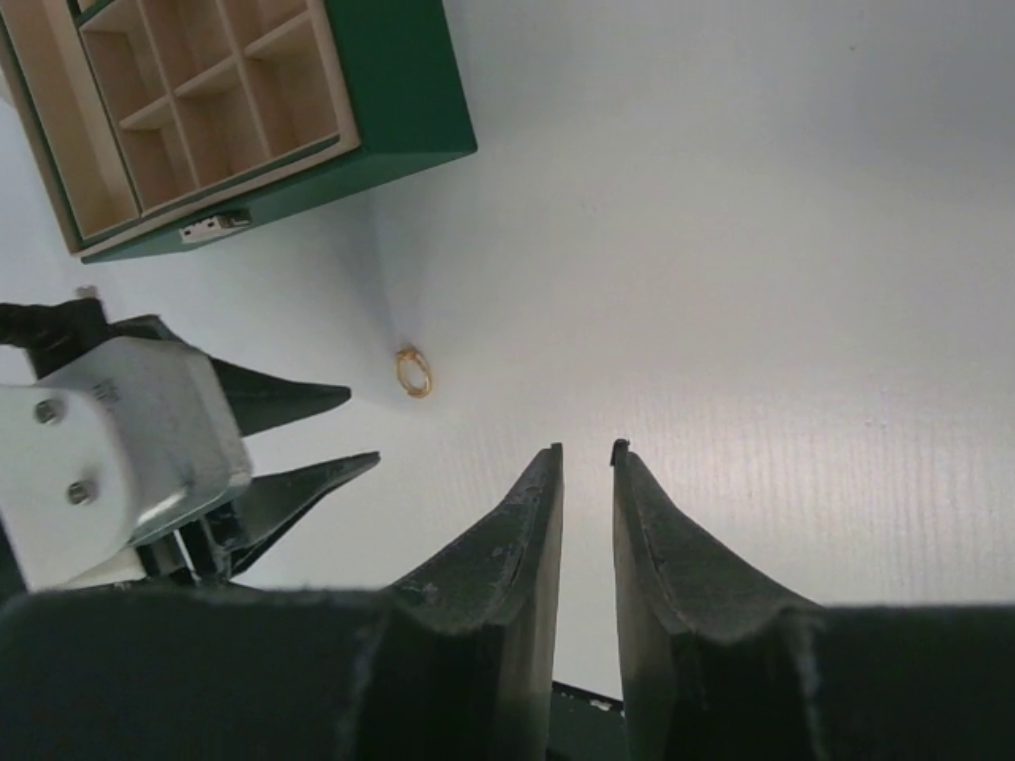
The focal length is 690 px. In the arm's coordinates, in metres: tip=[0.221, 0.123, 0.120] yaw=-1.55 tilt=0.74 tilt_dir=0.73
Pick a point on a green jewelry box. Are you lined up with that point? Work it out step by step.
Green jewelry box: pixel (221, 111)
Spot straight below the gripper: (752, 331)
Offset right in the image ≈ -0.224 m
Offset up in the image ≈ 0.074 m
Image right, in the arm's axes = (cos(yaw), sin(yaw)) = (cos(-1.55), sin(-1.55)) = (0.021, -1.000)
Image up, in the arm's axes = (-sin(yaw), cos(yaw)) = (1.000, 0.021)
Move = offset right · image right + offset up · image up = -0.224 · (0.021, -1.000) + 0.074 · (1.000, 0.021) = (0.069, 0.226) m
New position = tip + move = (0.221, 0.123) + (0.069, 0.226) = (0.290, 0.349) m
Length of the move = √(0.069² + 0.226²) = 0.236 m
Lined up (within 0.02 m)? 0.236 ≥ 0.02, so no
